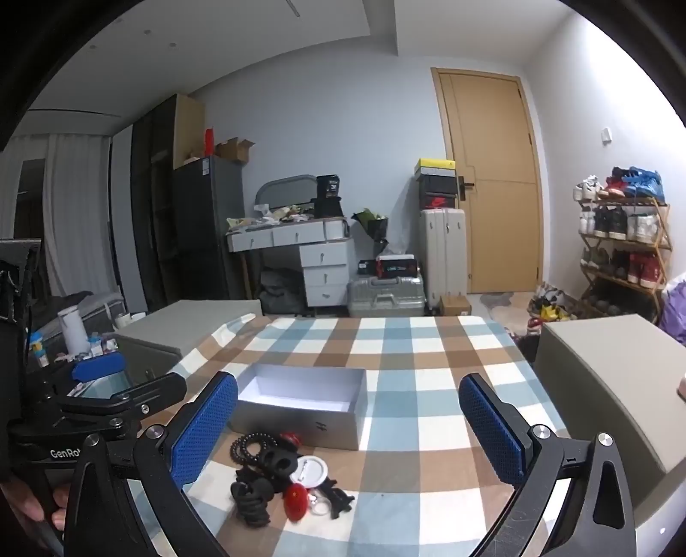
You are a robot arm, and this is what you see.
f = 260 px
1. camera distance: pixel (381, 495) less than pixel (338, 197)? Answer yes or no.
yes
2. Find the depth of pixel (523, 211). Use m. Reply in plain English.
About 1.91 metres from the camera.
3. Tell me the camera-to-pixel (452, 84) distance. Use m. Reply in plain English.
Around 1.68 metres.
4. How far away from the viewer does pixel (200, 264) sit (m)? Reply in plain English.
About 2.02 metres.
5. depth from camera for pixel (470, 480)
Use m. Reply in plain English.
It's 0.21 metres away.
